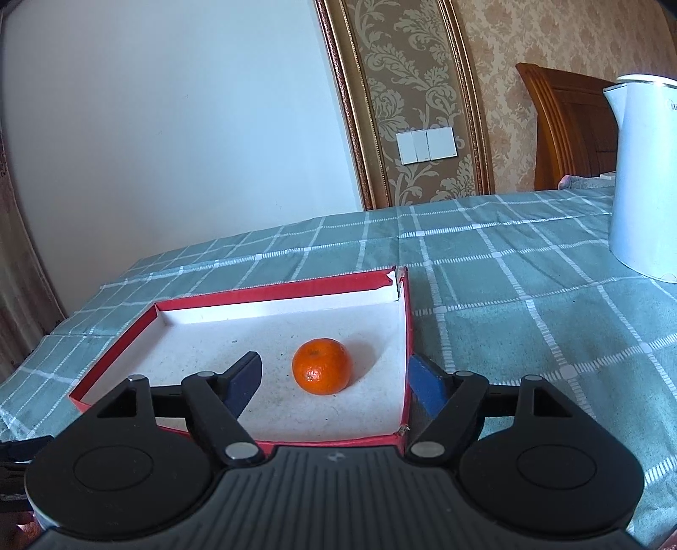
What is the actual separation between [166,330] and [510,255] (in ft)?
1.478

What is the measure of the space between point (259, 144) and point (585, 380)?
2.973ft

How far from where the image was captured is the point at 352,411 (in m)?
0.208

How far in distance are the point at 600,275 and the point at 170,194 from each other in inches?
40.74

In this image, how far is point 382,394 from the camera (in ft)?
0.710

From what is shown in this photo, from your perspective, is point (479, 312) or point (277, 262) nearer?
point (479, 312)

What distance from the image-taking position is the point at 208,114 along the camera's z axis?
0.776 m

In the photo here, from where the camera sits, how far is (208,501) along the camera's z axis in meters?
0.040

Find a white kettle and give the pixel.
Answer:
(643, 178)

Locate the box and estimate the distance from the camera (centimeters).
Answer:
[275,291], 33.9 centimeters

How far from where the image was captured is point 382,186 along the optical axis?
2.733 feet

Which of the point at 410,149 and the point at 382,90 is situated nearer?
the point at 382,90

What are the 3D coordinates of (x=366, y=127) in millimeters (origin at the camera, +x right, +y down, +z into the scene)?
(81, -404, 761)

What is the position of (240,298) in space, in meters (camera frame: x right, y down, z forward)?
(-0.107, 0.018, 0.350)

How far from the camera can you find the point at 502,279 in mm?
313

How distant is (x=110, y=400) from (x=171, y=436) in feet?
0.104

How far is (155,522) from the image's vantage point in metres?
0.033

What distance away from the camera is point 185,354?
0.310m
